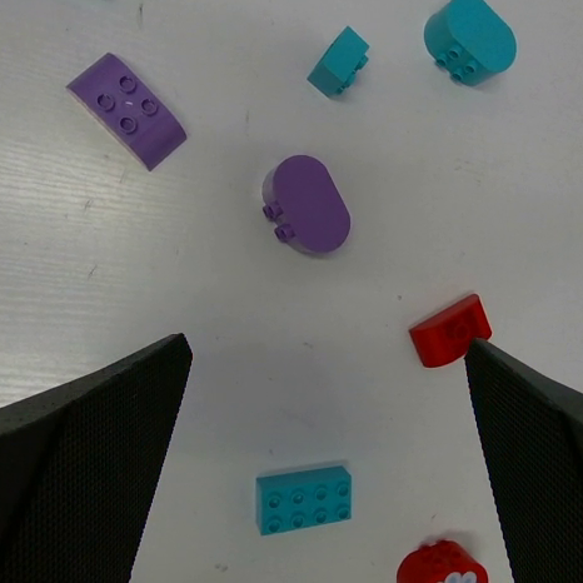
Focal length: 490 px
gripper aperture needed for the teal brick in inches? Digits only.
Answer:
1.5
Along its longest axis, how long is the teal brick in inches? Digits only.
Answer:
2.5
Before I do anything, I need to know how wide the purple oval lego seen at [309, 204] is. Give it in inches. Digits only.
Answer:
1.7
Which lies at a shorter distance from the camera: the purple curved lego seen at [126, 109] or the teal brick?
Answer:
purple curved lego
